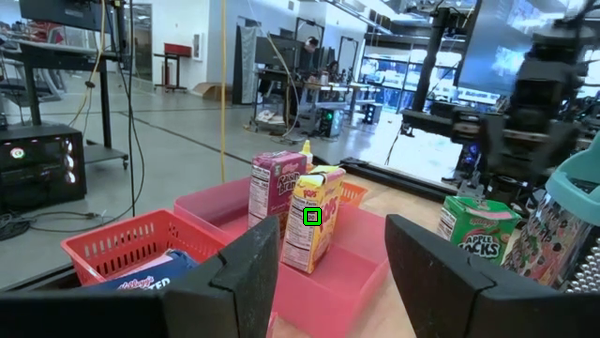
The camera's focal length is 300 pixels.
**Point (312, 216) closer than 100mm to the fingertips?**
no

